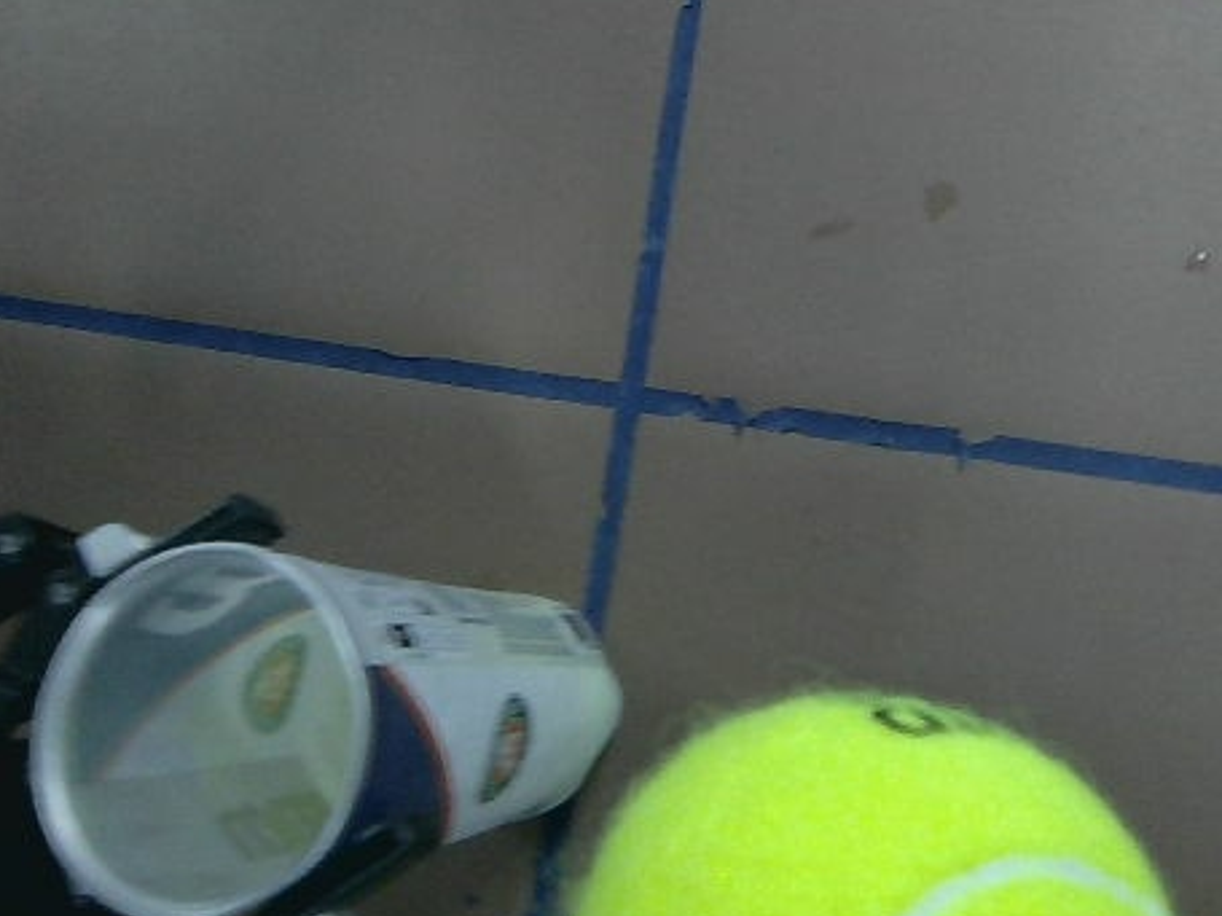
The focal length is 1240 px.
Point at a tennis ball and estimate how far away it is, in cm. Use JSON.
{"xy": [825, 820], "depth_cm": 11.4}
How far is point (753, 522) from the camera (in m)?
0.46
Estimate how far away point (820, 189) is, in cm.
48.1
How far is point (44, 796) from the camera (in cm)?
26.3
